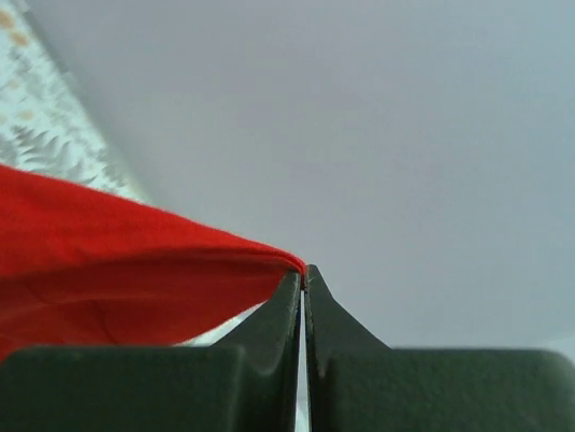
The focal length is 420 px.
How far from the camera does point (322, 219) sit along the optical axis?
2.340ft

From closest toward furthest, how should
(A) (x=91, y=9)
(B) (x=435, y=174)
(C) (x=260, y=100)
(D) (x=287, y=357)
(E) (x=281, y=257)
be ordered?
(D) (x=287, y=357)
(E) (x=281, y=257)
(B) (x=435, y=174)
(C) (x=260, y=100)
(A) (x=91, y=9)

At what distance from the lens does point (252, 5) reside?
637 millimetres

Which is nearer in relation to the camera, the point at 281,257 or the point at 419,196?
the point at 281,257

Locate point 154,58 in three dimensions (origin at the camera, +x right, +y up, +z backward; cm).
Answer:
(-23.0, 27.3, -74.0)

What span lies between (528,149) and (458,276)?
21.7 centimetres

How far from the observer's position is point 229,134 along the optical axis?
73.1 cm

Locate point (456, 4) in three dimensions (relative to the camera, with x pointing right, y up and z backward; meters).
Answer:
(0.216, 0.270, -0.528)

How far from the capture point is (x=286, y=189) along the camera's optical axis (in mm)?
722

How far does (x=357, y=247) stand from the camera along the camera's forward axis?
0.706 meters

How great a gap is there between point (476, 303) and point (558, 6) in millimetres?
424

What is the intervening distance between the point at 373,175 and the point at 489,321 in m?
0.299

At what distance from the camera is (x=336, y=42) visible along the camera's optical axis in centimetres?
60.5

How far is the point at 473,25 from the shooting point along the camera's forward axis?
0.527m

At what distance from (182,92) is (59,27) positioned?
287mm

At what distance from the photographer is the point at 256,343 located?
0.081 meters

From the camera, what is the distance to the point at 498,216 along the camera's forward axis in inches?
23.41

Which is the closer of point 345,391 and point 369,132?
point 345,391

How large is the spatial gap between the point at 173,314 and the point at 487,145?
0.529m

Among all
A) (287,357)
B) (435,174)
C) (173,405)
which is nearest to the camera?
(173,405)

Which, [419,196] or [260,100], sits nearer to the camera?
[419,196]

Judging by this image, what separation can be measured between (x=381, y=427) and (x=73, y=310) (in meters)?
0.176

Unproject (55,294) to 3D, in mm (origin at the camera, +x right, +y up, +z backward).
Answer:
(-88, -30, -163)
